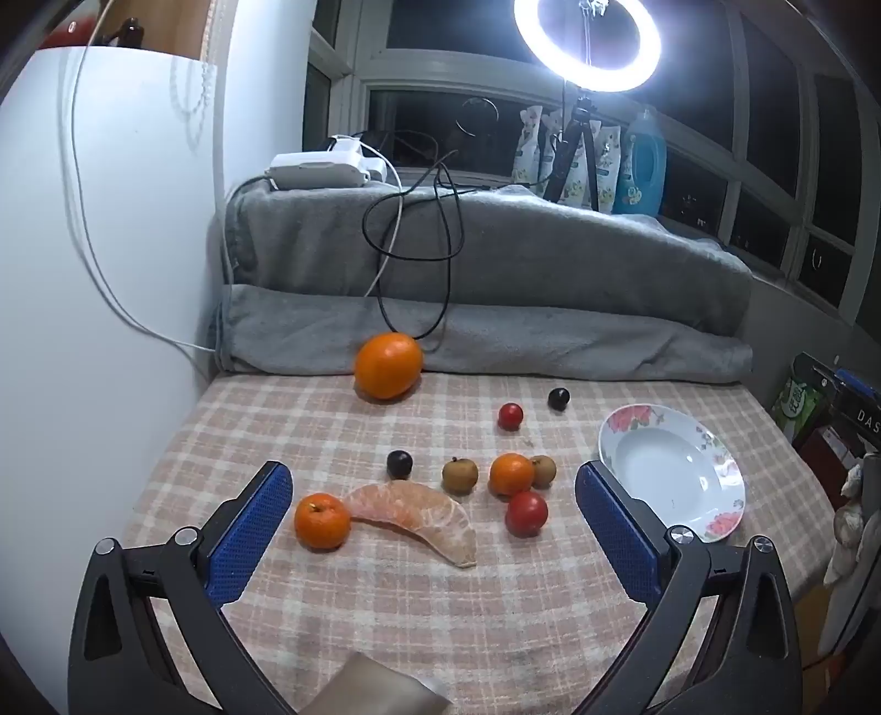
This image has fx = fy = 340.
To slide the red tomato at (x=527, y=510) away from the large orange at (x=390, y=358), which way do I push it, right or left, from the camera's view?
right
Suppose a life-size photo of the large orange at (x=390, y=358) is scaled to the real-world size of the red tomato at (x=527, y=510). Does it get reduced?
yes
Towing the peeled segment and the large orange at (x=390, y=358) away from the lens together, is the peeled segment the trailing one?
yes
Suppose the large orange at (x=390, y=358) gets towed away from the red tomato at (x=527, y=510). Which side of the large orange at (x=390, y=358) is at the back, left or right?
right
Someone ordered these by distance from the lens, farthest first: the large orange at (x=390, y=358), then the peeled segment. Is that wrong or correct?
correct
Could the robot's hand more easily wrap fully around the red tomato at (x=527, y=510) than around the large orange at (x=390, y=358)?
yes
